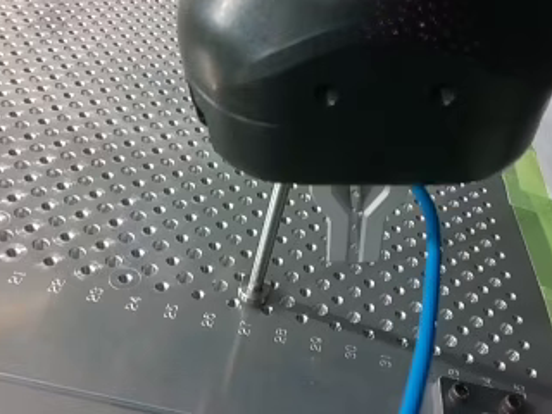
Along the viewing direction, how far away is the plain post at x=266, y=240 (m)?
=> Close to 0.272 metres.
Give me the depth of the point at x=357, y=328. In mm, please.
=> Maybe 298 millimetres.
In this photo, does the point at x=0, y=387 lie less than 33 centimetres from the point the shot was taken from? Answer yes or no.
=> yes
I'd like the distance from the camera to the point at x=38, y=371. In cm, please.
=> 24.5 centimetres, roughly.
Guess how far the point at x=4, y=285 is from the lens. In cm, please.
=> Roughly 27.6 centimetres from the viewpoint.
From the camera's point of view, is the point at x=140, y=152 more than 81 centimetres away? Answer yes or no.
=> no
